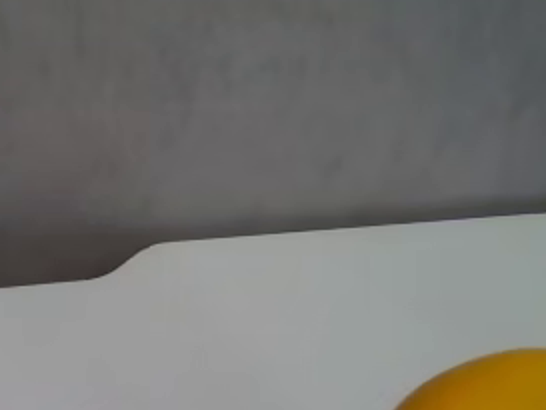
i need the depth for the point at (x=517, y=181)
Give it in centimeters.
77 centimeters.

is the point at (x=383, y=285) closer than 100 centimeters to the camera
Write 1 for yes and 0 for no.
1

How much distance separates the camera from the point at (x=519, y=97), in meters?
0.72 meters.

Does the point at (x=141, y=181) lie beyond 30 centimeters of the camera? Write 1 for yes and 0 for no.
1

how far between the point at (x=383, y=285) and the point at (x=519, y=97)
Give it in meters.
0.15 meters.

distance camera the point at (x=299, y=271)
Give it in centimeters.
65 centimeters.

